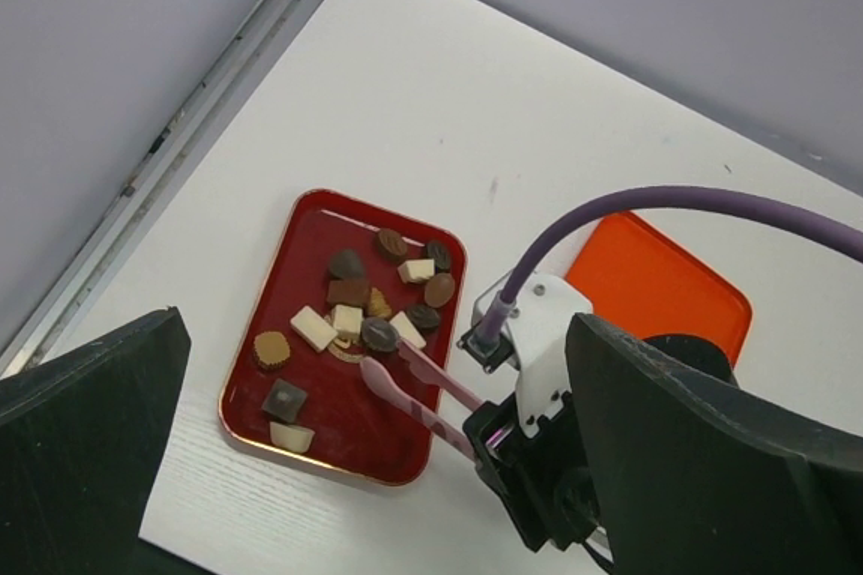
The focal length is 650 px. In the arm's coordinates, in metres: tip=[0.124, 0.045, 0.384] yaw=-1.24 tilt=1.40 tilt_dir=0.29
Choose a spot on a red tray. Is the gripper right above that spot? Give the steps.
Red tray: at (369, 445)
Where the gripper would land: (268, 518)
Gap right in the picture ~ 0.075 m
Gap up in the picture ~ 0.059 m
Picture right, in the arm's axes = (cos(yaw), sin(yaw)) = (cos(-1.24), sin(-1.24)) = (0.325, -0.946)
Picture up, in the arm's axes = (-sin(yaw), cos(yaw)) = (0.946, 0.325)
Move = gap right * picture right + gap up * picture up = 0.075 * (0.325, -0.946) + 0.059 * (0.946, 0.325) = (0.080, -0.052) m
Target = tip + move = (0.124, 0.045) + (0.080, -0.052) = (0.204, -0.007) m
Distance to move = sqrt(0.080**2 + (-0.052)**2) = 0.095 m
Lined up (within 0.02 m)? 0.095 >= 0.02, so no
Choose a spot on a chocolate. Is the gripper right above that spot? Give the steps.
Chocolate: at (440, 287)
Where the gripper would land: (268, 518)
Gap right in the picture ~ 0.132 m
Gap up in the picture ~ 0.199 m
Picture right, in the arm's axes = (cos(yaw), sin(yaw)) = (cos(-1.24), sin(-1.24)) = (0.325, -0.946)
Picture up, in the arm's axes = (-sin(yaw), cos(yaw)) = (0.946, 0.325)
Move = gap right * picture right + gap up * picture up = 0.132 * (0.325, -0.946) + 0.199 * (0.946, 0.325) = (0.231, -0.060) m
Target = tip + move = (0.124, 0.045) + (0.231, -0.060) = (0.355, -0.015) m
Distance to move = sqrt(0.231**2 + (-0.060)**2) = 0.239 m
Lined up (within 0.02 m)? 0.239 >= 0.02, so no
